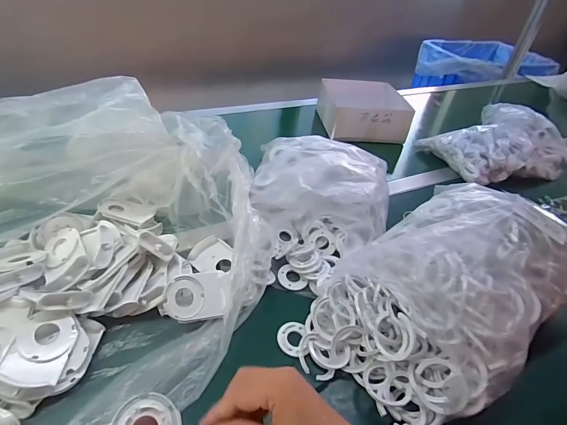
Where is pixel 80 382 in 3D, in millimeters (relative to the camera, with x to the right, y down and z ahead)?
(-219, 180, 384)

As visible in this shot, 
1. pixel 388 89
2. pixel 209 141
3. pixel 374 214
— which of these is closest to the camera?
pixel 209 141

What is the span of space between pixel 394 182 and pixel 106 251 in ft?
2.47

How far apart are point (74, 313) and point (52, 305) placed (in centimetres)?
3.2

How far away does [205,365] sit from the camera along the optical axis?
41.4cm

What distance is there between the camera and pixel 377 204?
571 millimetres

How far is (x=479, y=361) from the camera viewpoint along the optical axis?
1.291 ft

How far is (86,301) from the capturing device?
41.7 centimetres

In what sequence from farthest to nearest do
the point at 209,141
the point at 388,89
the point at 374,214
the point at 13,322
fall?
the point at 388,89, the point at 374,214, the point at 209,141, the point at 13,322

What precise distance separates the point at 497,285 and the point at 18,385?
0.50 meters

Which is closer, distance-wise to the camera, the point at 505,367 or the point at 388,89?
the point at 505,367

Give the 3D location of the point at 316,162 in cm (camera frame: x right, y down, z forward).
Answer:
(5.5, -8.8, 59.3)

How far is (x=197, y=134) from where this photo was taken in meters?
0.51

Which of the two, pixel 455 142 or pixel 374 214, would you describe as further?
pixel 455 142

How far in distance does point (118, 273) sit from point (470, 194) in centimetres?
50.6

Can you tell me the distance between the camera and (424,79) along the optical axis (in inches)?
78.49

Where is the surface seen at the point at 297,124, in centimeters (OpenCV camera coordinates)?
(9.0, -63.5, 246.1)

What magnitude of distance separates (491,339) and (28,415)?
0.47 meters

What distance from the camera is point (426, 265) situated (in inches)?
16.64

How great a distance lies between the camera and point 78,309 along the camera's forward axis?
411 millimetres

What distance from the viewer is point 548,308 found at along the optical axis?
17.40 inches

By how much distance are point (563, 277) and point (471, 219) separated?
0.14m

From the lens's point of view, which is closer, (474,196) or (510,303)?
(510,303)
